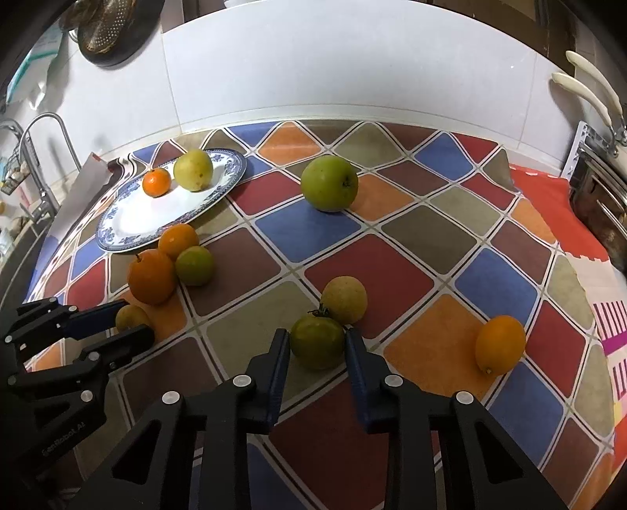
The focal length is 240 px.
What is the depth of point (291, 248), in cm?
18.4
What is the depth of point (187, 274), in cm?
15.2
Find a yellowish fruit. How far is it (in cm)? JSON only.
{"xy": [344, 300], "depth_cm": 12.5}
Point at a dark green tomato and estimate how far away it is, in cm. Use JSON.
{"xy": [318, 346], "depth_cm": 11.2}
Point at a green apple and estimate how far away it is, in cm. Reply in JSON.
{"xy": [329, 183], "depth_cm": 18.2}
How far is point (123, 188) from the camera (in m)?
0.308
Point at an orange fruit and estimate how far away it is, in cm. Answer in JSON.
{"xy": [500, 344], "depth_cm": 9.9}
